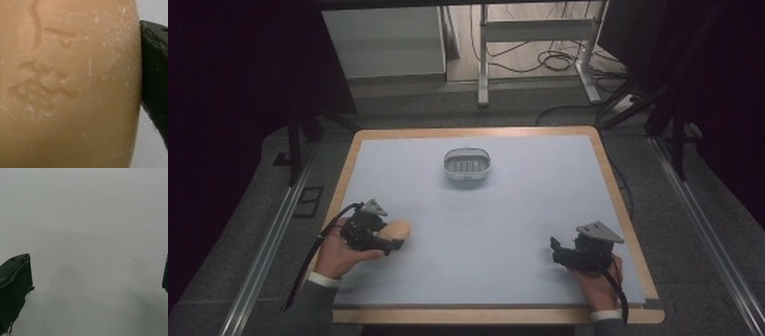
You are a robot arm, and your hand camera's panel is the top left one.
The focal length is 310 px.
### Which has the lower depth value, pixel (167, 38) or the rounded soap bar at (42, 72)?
the rounded soap bar at (42, 72)

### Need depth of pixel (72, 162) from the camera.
about 0.080 m

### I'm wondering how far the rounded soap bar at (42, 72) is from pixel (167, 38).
about 0.041 m

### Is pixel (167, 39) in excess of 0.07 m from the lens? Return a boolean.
true

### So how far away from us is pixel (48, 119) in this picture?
about 0.075 m

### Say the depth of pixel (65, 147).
about 0.078 m

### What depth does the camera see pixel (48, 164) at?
about 0.077 m

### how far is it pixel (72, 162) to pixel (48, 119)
about 0.013 m

